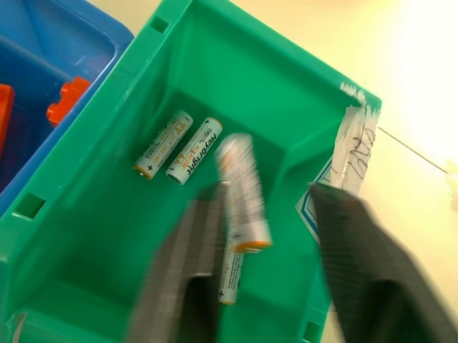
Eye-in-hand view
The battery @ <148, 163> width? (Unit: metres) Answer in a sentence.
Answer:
The real width of the battery @ <148, 163> is roughly 0.015 m.
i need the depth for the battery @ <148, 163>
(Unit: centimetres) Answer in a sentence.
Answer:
The distance between the lens and the battery @ <148, 163> is 18.4 cm.
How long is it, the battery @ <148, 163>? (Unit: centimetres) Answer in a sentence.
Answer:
Lengthwise, the battery @ <148, 163> comes in at around 5.4 cm.
